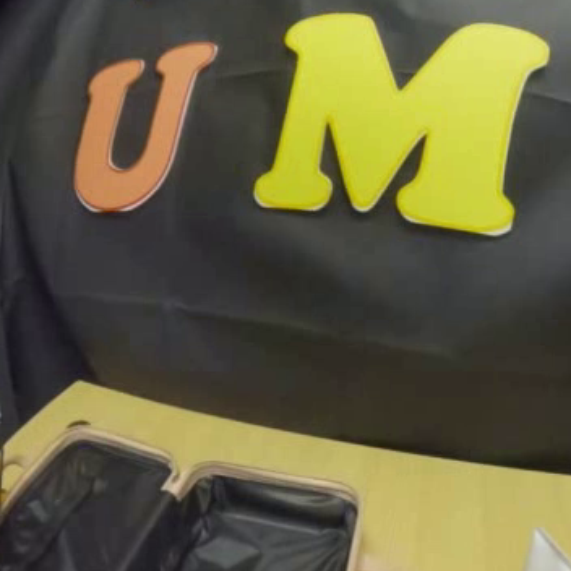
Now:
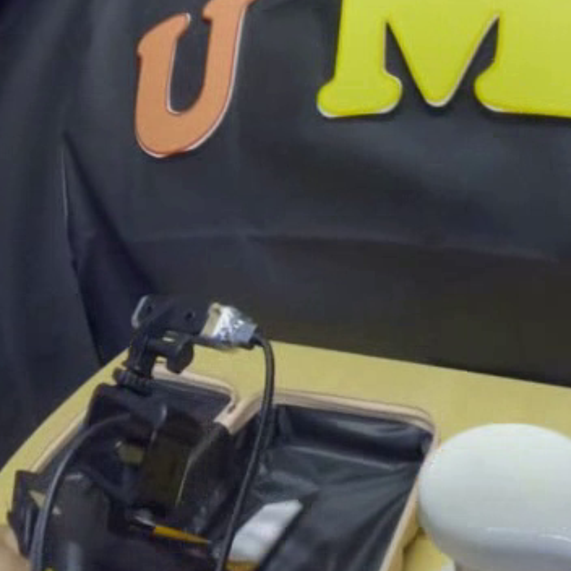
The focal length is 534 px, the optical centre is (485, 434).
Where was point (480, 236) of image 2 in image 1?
[387, 326]
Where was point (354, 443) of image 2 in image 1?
[284, 512]
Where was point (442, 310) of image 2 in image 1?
[347, 390]
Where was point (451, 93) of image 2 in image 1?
[375, 200]
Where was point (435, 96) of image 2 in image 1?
[361, 201]
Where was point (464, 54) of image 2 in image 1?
[392, 165]
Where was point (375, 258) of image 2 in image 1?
[291, 341]
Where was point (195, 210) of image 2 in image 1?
[122, 277]
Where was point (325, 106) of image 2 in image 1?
[260, 195]
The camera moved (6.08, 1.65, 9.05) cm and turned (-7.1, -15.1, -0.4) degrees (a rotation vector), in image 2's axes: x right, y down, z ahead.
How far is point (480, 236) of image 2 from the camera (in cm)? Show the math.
In image 1: (387, 326)
Lens distortion: too large to triangulate
Depth ~ 62.0 cm
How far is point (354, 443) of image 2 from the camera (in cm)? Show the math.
In image 1: (284, 512)
Lens distortion: too large to triangulate
Depth ~ 53.1 cm
